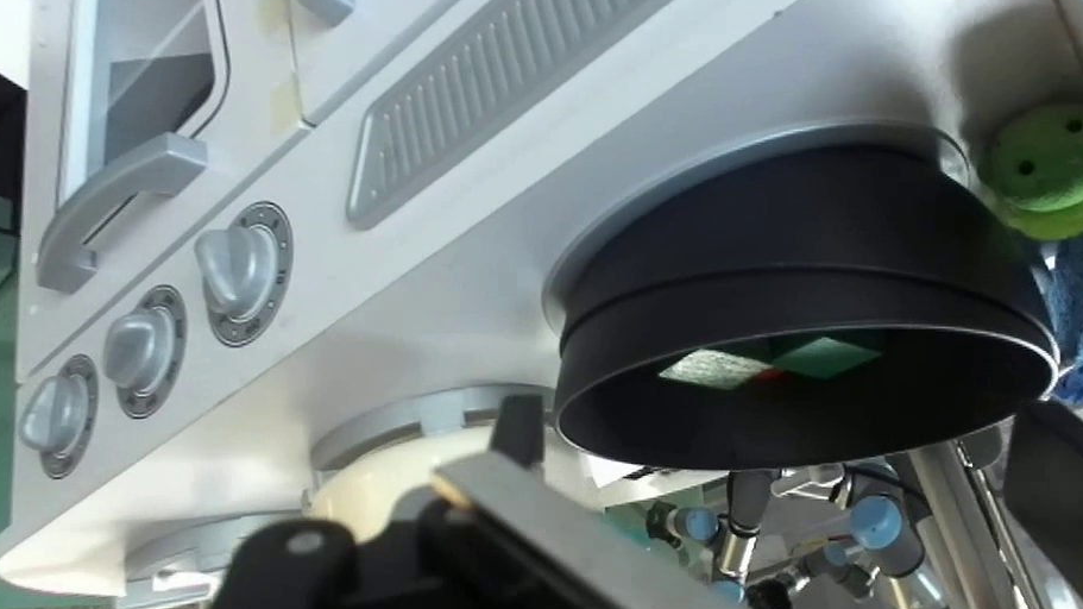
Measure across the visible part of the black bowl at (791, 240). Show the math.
Actual span: about 14.4 cm
Opposite edges: (562, 336), (1035, 278)
Apparent span = sqrt((1035 - 562)^2 + (336 - 278)^2) = 477 px
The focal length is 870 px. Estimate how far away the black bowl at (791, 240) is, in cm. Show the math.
Depth = focal length * actual span / apparent span = 870 * 14.4 / 477 = 26.3 cm
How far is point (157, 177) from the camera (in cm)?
37.3
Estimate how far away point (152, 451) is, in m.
0.357
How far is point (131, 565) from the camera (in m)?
0.468
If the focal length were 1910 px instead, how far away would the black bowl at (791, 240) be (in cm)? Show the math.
Depth = focal length * actual span / apparent span = 1910 * 14.4 / 477 = 57.7 cm
